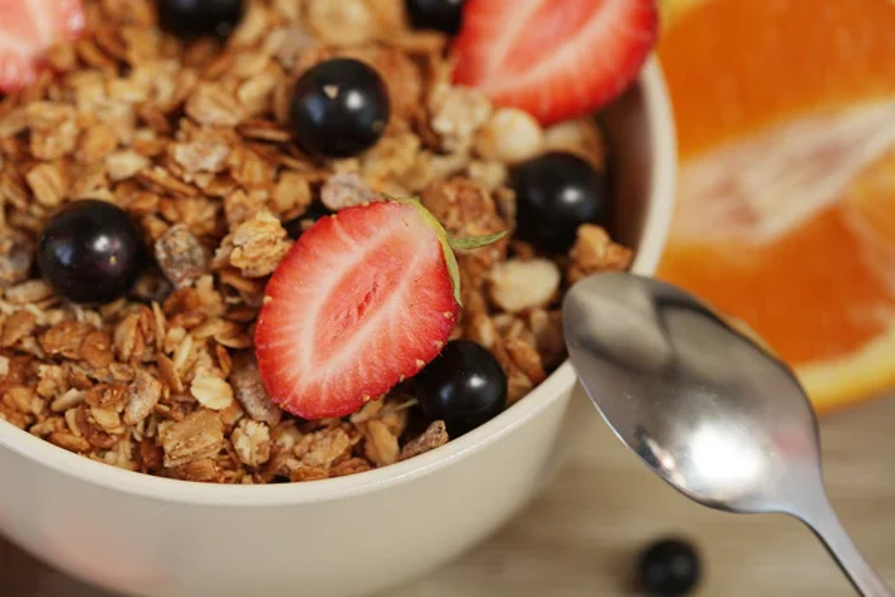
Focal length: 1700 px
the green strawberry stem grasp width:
0.3 inches.
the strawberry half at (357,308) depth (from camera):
7.1 inches.
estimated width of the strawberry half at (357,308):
0.7 inches.
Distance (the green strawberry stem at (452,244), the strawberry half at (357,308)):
0.5 inches.
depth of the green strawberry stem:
7.1 inches.
